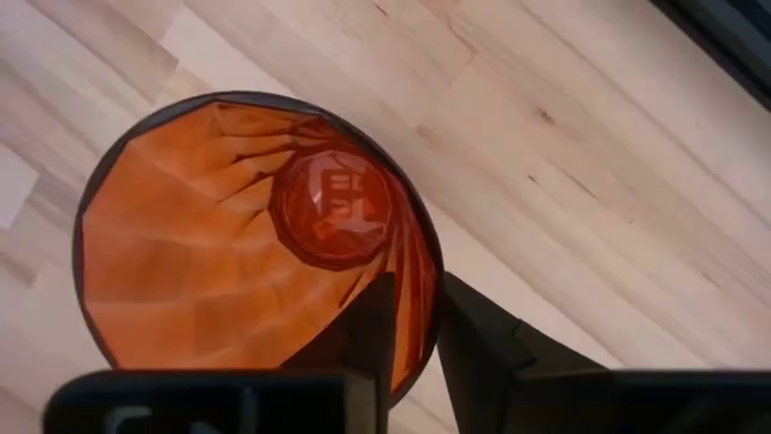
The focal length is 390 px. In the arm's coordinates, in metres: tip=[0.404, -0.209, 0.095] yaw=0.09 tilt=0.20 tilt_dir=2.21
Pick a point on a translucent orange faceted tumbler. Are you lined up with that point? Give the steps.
Translucent orange faceted tumbler: pixel (253, 212)
Spot straight below the gripper: (424, 221)
Offset right in the picture ≈ -0.051 m
Offset up in the picture ≈ 0.019 m
Picture right, in the arm's axes = (cos(yaw), sin(yaw)) = (cos(0.09), sin(0.09)) = (0.996, 0.090)
Picture up, in the arm's axes = (-sin(yaw), cos(yaw)) = (-0.090, 0.996)
Move = offset right × picture right + offset up × picture up = -0.051 × (0.996, 0.090) + 0.019 × (-0.090, 0.996) = (-0.053, 0.014) m
New position = tip + move = (0.404, -0.209) + (-0.053, 0.014) = (0.351, -0.195) m
Distance to move = √((-0.053)² + 0.014²) = 0.055 m
Lined up (within 0.02 m)? 0.055 ≥ 0.02, so no
